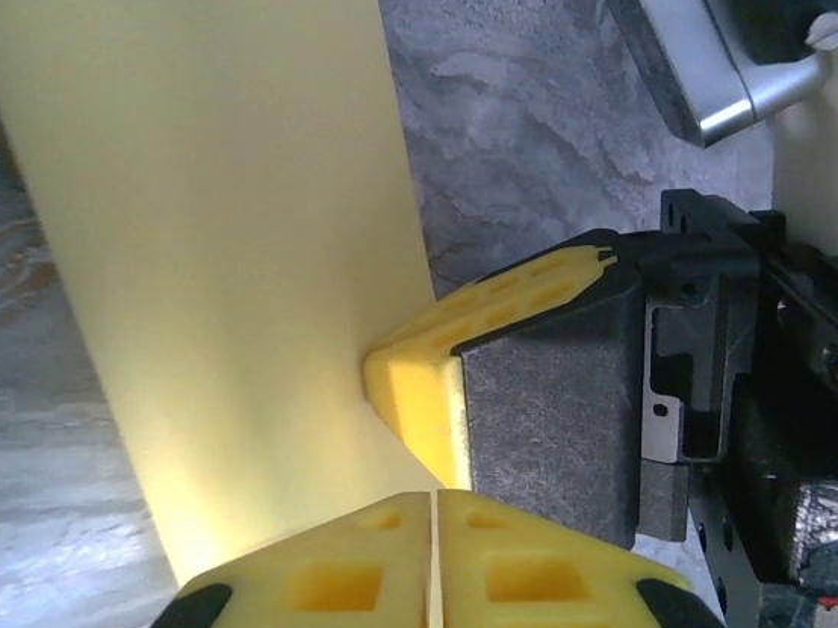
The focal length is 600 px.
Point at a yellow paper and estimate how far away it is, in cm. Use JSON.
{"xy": [194, 90], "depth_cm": 11.8}
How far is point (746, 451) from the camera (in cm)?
10.7
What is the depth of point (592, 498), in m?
0.122
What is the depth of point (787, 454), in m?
0.092
